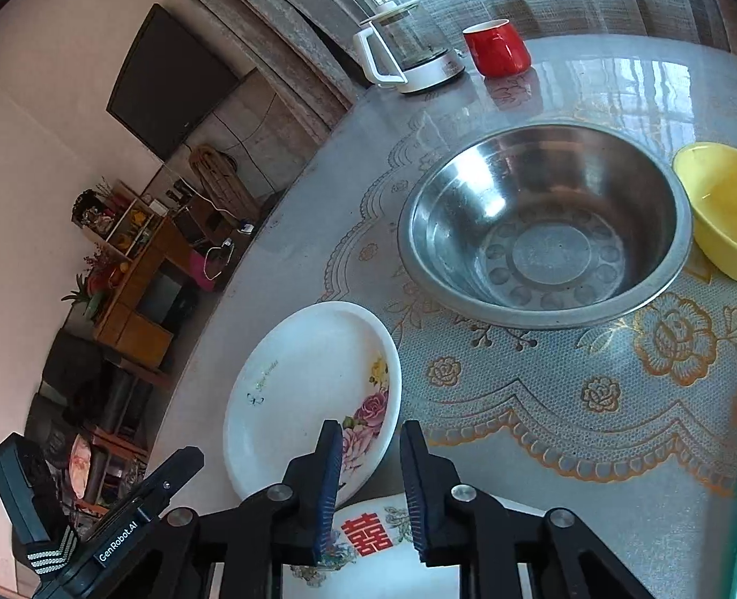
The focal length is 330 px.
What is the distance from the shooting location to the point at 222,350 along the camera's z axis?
0.356m

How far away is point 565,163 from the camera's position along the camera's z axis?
198 mm

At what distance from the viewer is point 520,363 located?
0.169 metres

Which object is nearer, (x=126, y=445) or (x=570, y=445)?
(x=570, y=445)

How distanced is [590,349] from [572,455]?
5.9 cm

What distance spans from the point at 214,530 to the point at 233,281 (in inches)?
16.61

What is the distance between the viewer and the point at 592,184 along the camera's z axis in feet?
0.623

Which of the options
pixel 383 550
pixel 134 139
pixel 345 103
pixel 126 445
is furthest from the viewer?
pixel 126 445

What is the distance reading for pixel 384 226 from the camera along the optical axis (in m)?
0.315

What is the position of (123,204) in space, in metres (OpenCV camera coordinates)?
(-2.215, -0.956, 2.313)

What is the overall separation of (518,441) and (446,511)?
0.099 meters

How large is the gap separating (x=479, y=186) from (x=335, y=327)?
0.497 feet

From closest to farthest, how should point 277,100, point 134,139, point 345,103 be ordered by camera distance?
point 345,103 < point 277,100 < point 134,139

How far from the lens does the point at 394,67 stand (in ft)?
1.544

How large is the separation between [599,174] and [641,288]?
127mm

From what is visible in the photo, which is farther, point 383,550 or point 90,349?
point 90,349

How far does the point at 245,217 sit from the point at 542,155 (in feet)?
6.251

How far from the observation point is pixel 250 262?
448 millimetres

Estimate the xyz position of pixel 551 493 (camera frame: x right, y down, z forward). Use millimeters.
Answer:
(89, 90, 120)

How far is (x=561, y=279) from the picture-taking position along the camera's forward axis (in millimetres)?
184

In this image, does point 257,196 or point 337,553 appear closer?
point 337,553

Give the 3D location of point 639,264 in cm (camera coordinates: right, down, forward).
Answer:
(16.3, -2.8, 14.9)

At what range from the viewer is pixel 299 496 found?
7.4cm
